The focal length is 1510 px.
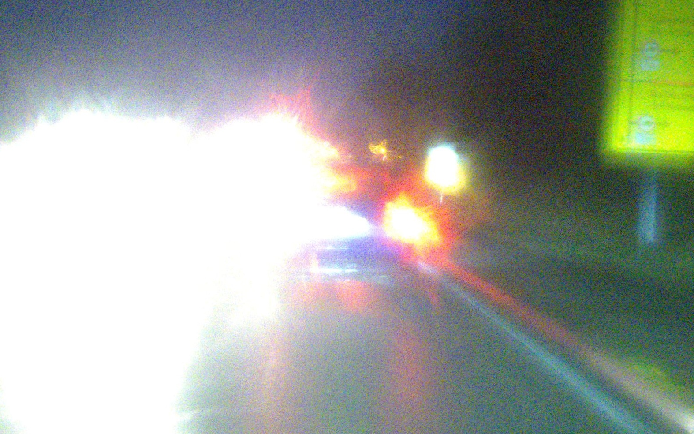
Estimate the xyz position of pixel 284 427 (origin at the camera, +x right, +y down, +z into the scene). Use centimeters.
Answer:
(-39, 131, 948)

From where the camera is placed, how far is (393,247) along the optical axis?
1678cm

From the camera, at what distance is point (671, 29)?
28.4 metres

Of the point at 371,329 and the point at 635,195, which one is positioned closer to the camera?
the point at 371,329

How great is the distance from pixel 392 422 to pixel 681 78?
20.3 metres

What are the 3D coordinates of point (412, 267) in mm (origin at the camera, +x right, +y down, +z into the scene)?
(732, 560, 16716)

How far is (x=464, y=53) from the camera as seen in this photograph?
63615mm

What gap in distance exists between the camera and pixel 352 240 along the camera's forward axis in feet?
54.9

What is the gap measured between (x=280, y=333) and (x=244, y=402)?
6490 millimetres

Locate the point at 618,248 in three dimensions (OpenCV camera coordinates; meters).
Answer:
(5.23, 0.60, 29.11)

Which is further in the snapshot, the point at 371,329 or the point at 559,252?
the point at 559,252

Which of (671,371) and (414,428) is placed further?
(671,371)

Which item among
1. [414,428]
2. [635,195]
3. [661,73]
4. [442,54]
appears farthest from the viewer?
[442,54]

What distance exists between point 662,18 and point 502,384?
719 inches

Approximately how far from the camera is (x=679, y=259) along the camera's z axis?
25218 millimetres

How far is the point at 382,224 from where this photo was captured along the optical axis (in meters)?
16.7

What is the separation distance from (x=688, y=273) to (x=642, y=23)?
6576 millimetres

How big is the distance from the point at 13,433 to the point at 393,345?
538cm

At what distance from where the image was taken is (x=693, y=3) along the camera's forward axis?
1119 inches

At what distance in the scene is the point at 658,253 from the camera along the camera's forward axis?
26.3m

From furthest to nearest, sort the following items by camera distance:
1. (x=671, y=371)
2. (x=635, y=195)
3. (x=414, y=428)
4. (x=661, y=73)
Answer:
(x=635, y=195) > (x=661, y=73) > (x=671, y=371) > (x=414, y=428)

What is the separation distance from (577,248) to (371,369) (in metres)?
17.6

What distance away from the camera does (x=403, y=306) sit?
1683 cm
